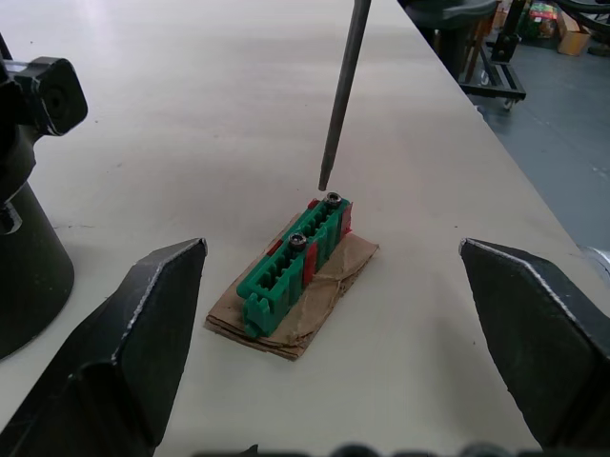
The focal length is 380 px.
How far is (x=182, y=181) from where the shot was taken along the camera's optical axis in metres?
0.148

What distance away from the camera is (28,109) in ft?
0.224

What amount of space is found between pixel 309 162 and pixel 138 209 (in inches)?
2.73

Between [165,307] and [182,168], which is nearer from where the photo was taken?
[165,307]

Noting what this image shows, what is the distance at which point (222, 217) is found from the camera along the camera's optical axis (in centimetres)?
13.2

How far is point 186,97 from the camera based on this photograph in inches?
8.13

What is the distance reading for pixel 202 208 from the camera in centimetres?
13.6

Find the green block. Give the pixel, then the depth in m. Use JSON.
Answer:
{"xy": [294, 263], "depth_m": 0.099}

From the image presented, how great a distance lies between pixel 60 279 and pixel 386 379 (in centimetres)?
9.2

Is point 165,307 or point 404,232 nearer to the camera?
point 165,307

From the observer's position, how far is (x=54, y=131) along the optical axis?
0.237ft

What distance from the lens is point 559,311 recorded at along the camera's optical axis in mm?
63

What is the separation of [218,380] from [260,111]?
0.468 ft

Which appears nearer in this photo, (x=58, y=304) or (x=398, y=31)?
(x=58, y=304)

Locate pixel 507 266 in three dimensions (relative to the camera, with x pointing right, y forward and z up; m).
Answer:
(0.043, 0.079, -0.008)

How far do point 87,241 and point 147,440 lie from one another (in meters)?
0.079

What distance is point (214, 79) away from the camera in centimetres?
22.6

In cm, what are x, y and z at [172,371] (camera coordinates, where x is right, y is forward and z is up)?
(-2.7, 7.7, -3.0)
